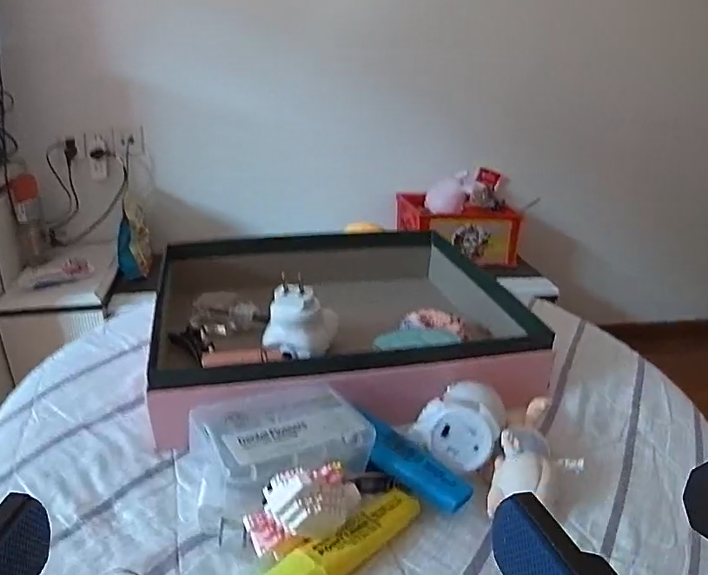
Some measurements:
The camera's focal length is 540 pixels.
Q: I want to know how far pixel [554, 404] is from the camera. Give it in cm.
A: 38.1 cm
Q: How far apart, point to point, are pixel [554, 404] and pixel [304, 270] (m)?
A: 0.281 m
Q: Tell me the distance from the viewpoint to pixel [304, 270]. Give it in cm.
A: 54.4 cm
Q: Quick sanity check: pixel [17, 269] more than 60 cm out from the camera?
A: yes
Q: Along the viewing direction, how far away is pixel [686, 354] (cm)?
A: 196.6 cm
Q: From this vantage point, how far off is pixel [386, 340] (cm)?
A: 38.1 cm
